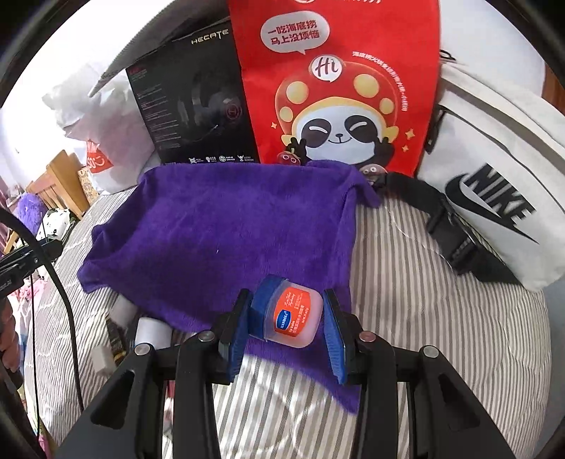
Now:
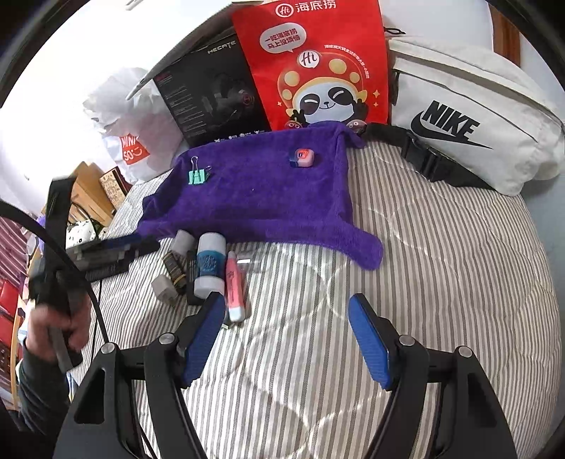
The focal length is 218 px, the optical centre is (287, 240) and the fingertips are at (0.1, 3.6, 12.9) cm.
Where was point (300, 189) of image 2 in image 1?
[283, 263]
